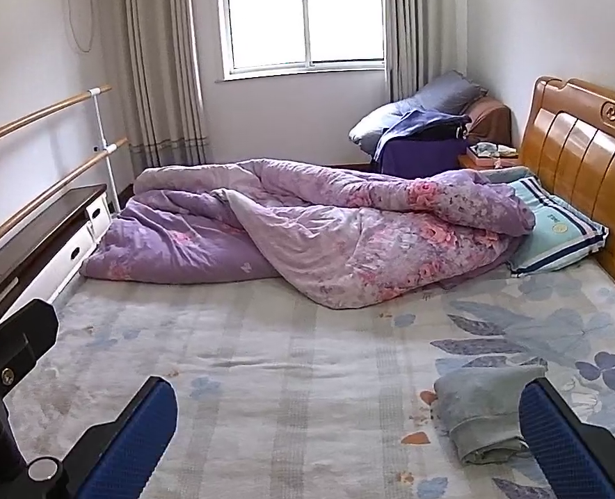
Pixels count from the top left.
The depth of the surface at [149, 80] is 3.3 m.
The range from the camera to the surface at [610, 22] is 1.2 m.
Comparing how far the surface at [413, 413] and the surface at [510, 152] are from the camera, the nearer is the surface at [413, 413].
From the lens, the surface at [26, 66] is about 2.2 m away.
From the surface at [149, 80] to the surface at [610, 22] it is 3.3 m.
